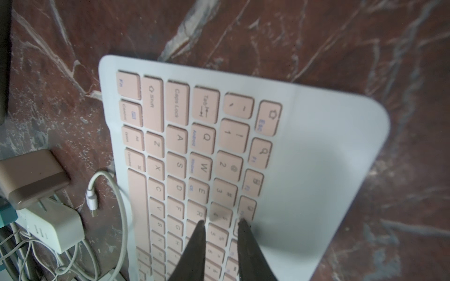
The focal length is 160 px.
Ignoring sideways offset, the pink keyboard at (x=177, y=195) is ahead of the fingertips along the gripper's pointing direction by 1.7 cm.
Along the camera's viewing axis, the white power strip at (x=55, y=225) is 18.3 cm out.
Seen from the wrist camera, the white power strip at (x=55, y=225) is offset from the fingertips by 19.4 cm to the left.
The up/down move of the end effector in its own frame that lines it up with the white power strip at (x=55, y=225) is 7.9 cm down.
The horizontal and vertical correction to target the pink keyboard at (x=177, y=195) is 3.0 cm to the left and 0.7 cm up.
